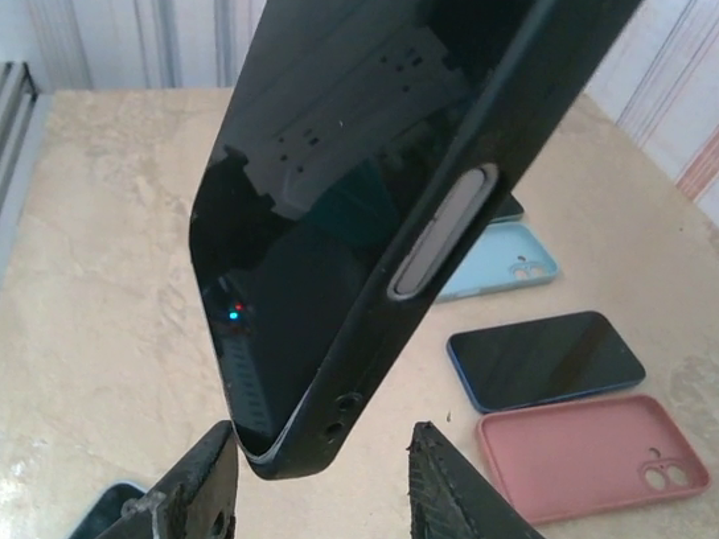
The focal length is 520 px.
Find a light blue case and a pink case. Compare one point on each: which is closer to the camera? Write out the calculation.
Light blue case: at (505, 259), depth ≈ 48.3 cm
Pink case: at (570, 460), depth ≈ 35.7 cm
Compare the depths: 35.7 < 48.3
Closer: pink case
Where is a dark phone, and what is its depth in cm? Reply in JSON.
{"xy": [558, 358], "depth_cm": 40.8}
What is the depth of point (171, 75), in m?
0.695
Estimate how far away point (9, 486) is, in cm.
31.5
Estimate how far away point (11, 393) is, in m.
0.356
